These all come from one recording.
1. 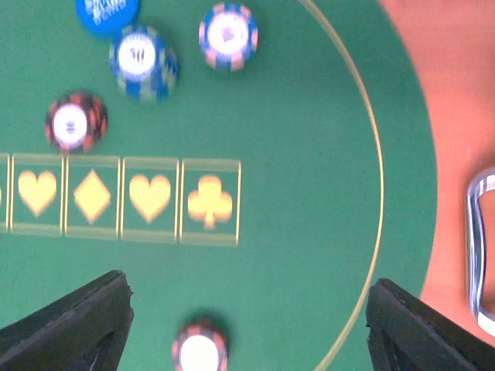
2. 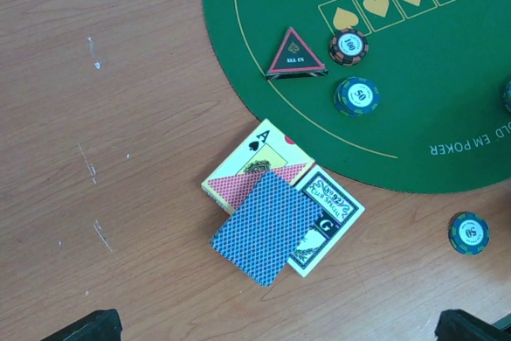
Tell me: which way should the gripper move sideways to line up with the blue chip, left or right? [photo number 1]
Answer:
left
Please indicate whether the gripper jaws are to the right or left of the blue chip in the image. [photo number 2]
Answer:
left
